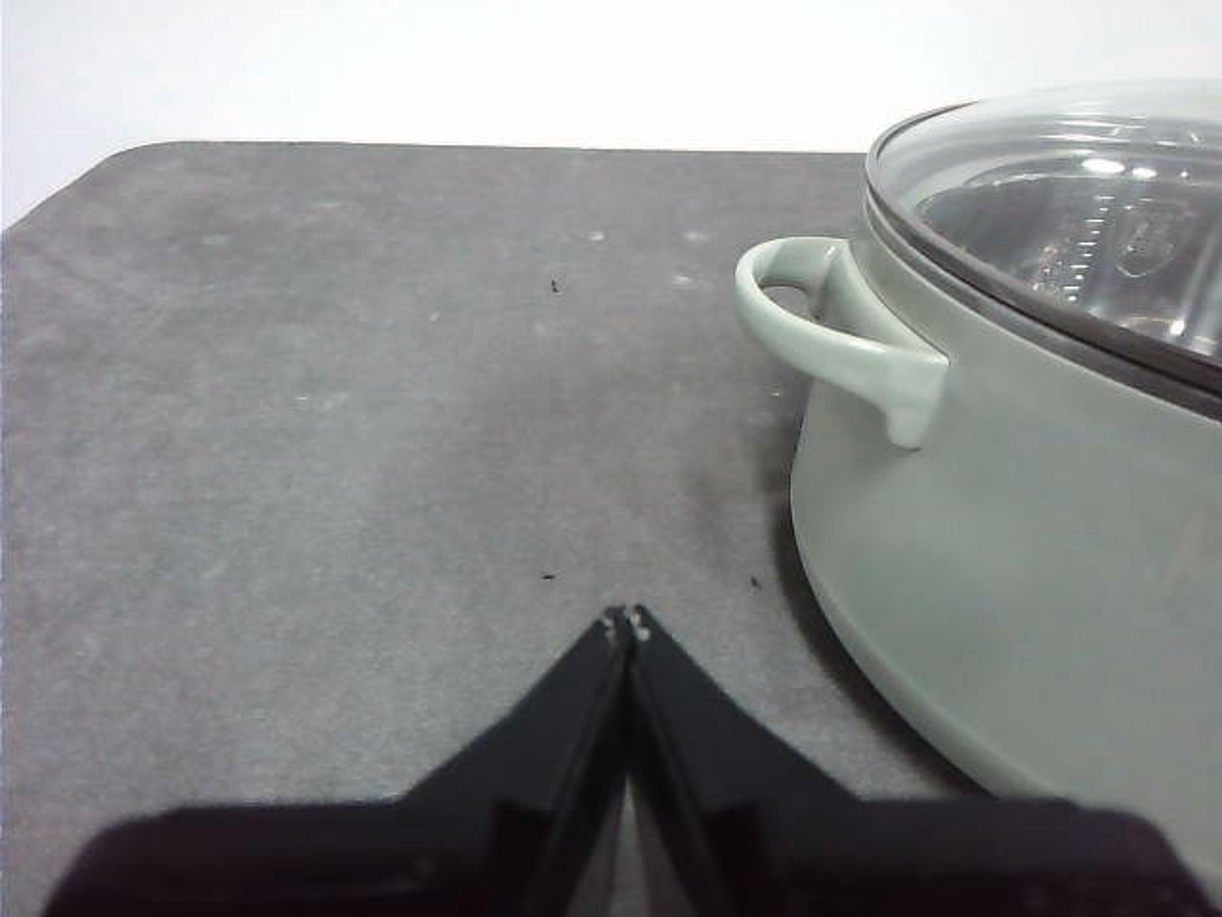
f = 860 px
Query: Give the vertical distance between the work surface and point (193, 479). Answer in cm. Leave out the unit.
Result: 0.0
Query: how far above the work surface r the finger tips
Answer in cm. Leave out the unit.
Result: 11.7
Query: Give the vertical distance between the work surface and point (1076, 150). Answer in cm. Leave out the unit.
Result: 12.9
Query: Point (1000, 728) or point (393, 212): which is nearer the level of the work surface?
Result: point (393, 212)
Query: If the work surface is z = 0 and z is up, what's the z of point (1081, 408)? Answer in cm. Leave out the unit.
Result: 12.8
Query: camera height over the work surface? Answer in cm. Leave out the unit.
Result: 21.7
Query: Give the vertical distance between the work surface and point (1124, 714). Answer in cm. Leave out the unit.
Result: 6.8
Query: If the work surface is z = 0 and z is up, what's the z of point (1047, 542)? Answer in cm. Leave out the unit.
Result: 9.7
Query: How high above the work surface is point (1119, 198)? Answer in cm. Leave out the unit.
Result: 11.4
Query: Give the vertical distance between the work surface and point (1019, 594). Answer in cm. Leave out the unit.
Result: 8.1
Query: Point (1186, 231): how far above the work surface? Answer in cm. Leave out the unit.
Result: 10.4
